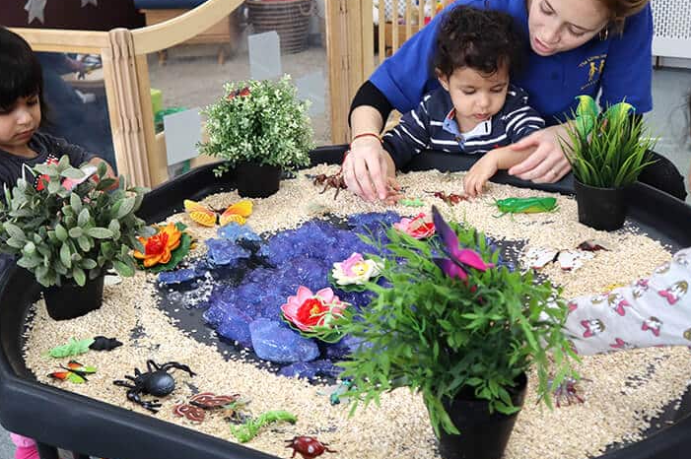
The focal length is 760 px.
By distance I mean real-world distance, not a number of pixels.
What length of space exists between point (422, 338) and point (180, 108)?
1723 millimetres

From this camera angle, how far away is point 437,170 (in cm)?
171

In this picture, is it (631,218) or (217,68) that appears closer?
(631,218)

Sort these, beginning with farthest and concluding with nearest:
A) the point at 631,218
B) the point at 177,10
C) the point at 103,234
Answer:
the point at 177,10, the point at 631,218, the point at 103,234

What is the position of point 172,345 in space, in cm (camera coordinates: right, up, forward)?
(-23, -16, 107)

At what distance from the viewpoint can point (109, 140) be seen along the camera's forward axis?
2.21 metres

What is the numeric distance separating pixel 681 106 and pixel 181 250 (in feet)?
2.68

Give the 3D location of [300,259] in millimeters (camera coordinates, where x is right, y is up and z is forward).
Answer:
(-75, -50, 1286)

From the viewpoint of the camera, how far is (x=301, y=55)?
9.04 ft

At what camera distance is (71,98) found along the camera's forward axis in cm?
231

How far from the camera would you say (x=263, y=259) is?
1.30 meters

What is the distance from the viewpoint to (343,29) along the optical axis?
283 centimetres

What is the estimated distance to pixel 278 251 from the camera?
132cm

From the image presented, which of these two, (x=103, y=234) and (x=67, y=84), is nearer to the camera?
(x=103, y=234)

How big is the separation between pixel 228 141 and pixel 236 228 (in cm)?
23

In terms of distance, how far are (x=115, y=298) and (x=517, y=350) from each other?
71cm

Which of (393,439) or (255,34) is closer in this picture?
(393,439)

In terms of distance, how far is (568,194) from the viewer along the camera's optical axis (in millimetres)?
1551

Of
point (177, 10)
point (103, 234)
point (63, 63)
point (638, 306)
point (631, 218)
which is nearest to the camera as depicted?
point (638, 306)

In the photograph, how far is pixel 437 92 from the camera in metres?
1.73

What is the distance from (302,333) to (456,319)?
40cm

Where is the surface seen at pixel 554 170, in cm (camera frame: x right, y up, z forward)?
(43, 12, 153)

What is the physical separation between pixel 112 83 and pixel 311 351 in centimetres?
125
